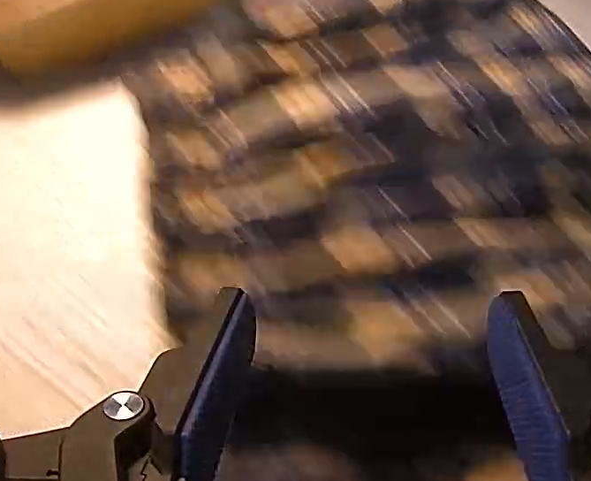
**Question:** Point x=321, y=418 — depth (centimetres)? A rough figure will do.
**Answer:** 16 centimetres

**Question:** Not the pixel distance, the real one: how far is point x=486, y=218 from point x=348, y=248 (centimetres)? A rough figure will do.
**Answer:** 5 centimetres

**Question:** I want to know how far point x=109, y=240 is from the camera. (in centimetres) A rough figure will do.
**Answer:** 21 centimetres

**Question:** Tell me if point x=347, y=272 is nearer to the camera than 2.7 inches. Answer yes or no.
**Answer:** no

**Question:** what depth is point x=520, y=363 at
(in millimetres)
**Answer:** 92 millimetres

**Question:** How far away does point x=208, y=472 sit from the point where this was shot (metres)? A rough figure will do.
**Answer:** 0.08 metres

